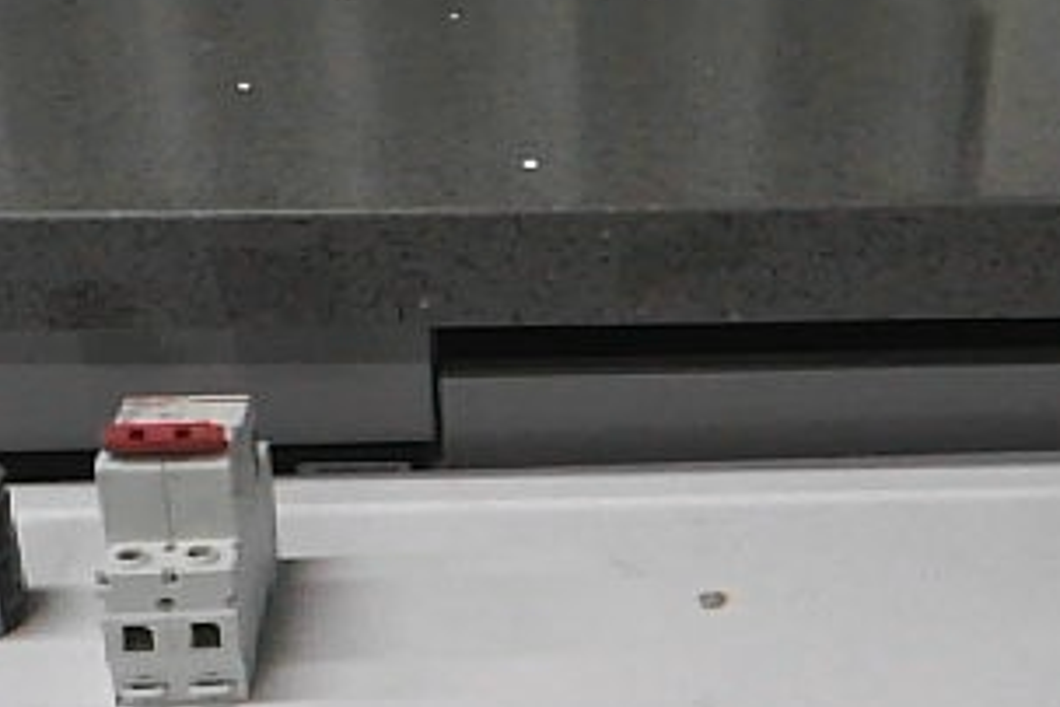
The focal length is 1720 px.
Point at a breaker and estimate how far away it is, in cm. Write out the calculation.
Pixel: (180, 551)
Edge pixels: (187, 397), (187, 701)
Span in the image = 701 - 397 = 304 px
Actual span ≈ 8.2 cm
Depth = focal length * actual span / span in the image = 1720 * 8.2 / 304 = 46.4 cm
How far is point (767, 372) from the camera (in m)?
0.589
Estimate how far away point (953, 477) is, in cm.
58.2
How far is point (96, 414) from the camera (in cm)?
57.8
